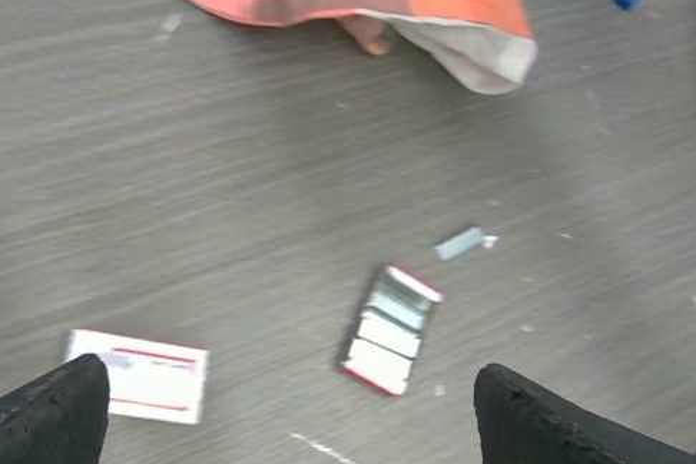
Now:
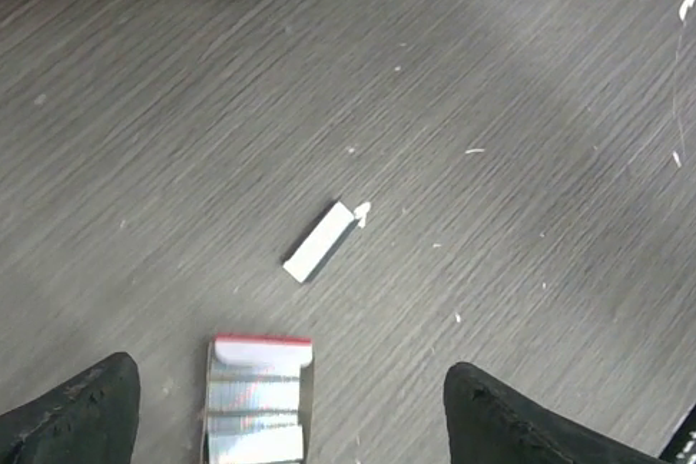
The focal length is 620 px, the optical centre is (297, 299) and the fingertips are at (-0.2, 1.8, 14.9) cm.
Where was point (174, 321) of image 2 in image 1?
[367, 249]
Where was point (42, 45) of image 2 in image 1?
[350, 79]
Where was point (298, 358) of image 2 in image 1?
[432, 297]
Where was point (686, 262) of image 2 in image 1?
[688, 370]
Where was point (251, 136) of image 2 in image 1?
[442, 171]
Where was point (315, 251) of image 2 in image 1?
[456, 248]
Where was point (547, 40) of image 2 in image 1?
[631, 194]
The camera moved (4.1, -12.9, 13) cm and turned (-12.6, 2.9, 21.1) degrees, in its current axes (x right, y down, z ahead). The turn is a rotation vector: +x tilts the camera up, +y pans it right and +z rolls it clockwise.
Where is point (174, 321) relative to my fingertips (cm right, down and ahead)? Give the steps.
Match in image 1: (367, 249)
Lens distortion: small
With the camera's turn undone = (367, 249) rotated by (12.6, -2.9, -21.1) degrees = (289, 93)
Disparity in y = 93 - 321 = -228 px
Pixels from centre = 93 - 299 = -206 px
Depth = (focal length · move down - pixels from centre · move ahead) / disparity = (620 · (-12.9) - (-206) · 13) / (-228) = (-7998 - (-2678)) / (-228) = -5320 / (-228) = 23.3 cm
Right of the camera = (x - centre x) · depth / focal length = (174 - 297) · 23.3 / 620 = -4.6 cm
Down from the camera = (y - centre y) · depth / focal length = (321 - 299) · 23.3 / 620 = 0.8 cm
Offset = (right, down, depth) - fingertips = (-4.6, 0.8, 23.3) - (-0.2, 1.8, 14.9) = (-4.4, -1.0, 8.4) cm
Between the fingers? no
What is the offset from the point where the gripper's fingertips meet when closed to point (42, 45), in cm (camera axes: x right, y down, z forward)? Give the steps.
Match in image 1: (350, 79)
Lens distortion: small
With the camera's turn undone = (350, 79) rotated by (12.6, -2.9, -21.1) degrees = (204, -87)
Disparity in x = 204 - 42 = 162 px
Pixels from centre = 204 - 297 = -93 px
Depth = (focal length · move right - pixels from centre · move ahead) / disparity = (620 · 4.1 - (-93) · 13) / 162 = (2542 - (-1209)) / 162 = 3751 / 162 = 23.2 cm
Right of the camera ≈ -9.6 cm
Down from the camera ≈ -9.6 cm
Offset = (right, down, depth) - fingertips = (-9.6, -9.6, 23.2) - (-0.2, 1.8, 14.9) = (-9.4, -11.4, 8.3) cm
Between the fingers? no
